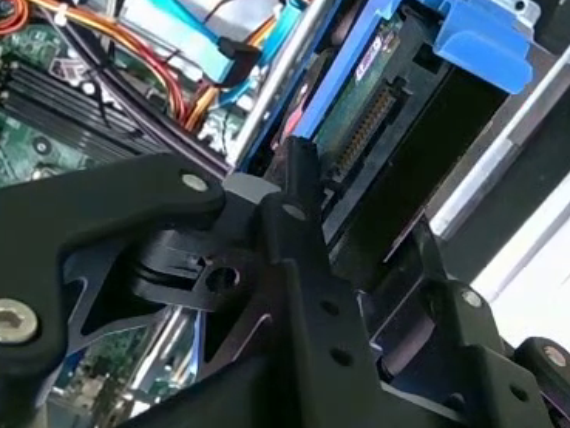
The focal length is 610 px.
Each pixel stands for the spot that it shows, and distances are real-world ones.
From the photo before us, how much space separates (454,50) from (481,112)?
1.6 cm

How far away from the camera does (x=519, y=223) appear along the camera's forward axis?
0.728ft

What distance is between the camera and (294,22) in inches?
11.04

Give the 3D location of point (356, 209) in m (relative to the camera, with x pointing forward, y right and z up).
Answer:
(0.145, 0.017, 0.001)

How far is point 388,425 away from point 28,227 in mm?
54

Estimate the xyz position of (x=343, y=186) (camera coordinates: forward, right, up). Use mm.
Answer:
(145, 14, 6)

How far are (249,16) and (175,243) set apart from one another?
0.916 ft

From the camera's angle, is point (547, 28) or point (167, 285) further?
point (547, 28)

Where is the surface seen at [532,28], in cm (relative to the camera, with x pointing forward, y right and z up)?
(20.1, 8.2, 6.1)

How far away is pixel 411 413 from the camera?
0.087m

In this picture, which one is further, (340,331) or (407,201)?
(407,201)

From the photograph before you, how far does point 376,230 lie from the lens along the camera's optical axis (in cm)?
14.5

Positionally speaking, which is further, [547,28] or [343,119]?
[547,28]

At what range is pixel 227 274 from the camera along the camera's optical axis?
0.385 feet

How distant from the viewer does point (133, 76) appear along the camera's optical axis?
33.7 cm

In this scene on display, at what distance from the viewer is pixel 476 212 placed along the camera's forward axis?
0.727ft

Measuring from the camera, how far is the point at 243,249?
0.382 feet

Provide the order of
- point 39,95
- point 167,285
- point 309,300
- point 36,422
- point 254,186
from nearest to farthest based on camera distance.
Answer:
point 36,422 → point 309,300 → point 167,285 → point 254,186 → point 39,95

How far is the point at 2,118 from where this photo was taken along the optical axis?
1.264 ft

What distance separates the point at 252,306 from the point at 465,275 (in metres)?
0.152

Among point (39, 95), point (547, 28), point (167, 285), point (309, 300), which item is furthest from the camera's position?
point (39, 95)

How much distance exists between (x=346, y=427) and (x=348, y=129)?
8.9 cm
